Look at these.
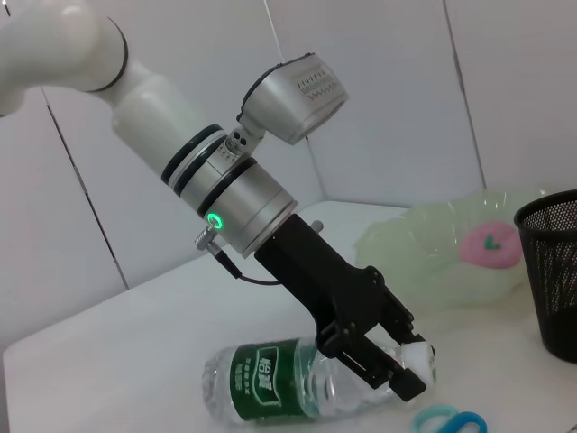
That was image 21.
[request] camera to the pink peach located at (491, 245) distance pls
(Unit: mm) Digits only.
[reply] 525
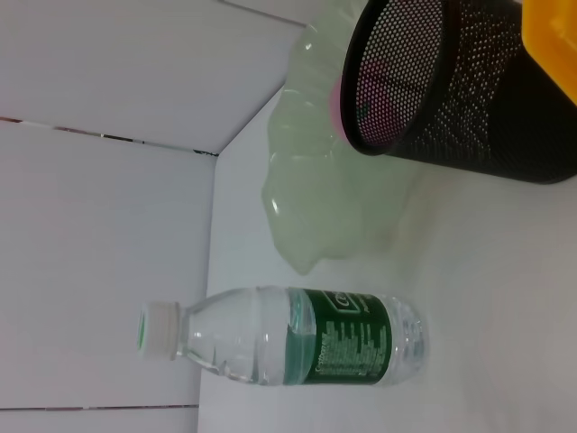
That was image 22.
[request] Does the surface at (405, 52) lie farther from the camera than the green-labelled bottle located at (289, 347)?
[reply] No
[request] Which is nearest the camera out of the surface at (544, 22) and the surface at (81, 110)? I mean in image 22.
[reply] surface at (544, 22)
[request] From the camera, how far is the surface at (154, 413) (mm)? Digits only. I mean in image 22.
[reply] 818
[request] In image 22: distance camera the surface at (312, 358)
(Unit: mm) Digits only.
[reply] 320
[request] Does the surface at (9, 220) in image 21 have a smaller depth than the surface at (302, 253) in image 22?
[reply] No
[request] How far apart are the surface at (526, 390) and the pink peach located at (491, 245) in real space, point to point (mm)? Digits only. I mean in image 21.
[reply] 175
